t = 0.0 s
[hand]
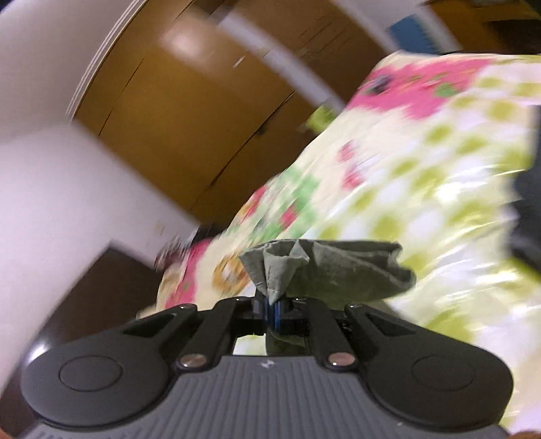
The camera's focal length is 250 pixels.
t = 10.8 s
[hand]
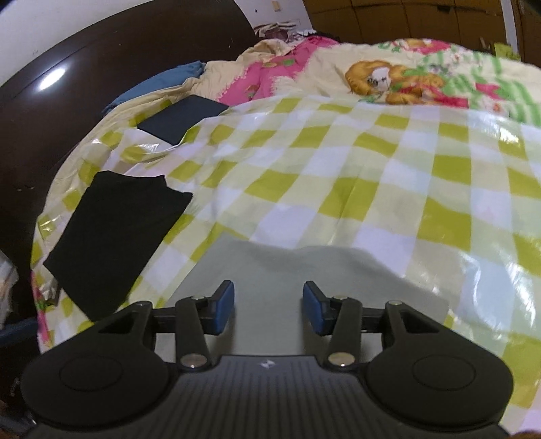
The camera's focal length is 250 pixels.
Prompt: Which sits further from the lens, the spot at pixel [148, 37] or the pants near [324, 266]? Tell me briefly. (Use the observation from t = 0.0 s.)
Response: The spot at pixel [148, 37] is deeper.

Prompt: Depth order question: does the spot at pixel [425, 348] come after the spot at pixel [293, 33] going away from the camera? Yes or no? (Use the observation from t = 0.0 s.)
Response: no

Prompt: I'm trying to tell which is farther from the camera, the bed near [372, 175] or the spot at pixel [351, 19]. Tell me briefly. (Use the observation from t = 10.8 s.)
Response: Farther: the spot at pixel [351, 19]

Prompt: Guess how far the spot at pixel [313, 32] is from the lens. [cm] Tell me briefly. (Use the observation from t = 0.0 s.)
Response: Roughly 207.0 cm.

